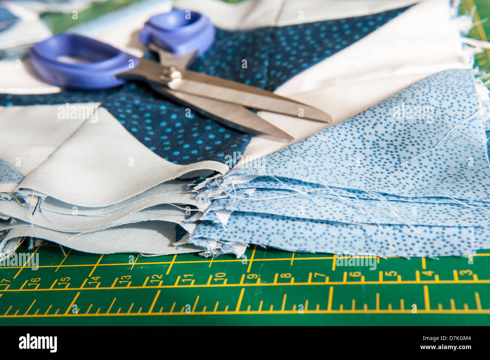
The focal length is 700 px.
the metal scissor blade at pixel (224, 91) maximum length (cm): 9
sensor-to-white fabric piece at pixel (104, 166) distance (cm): 25
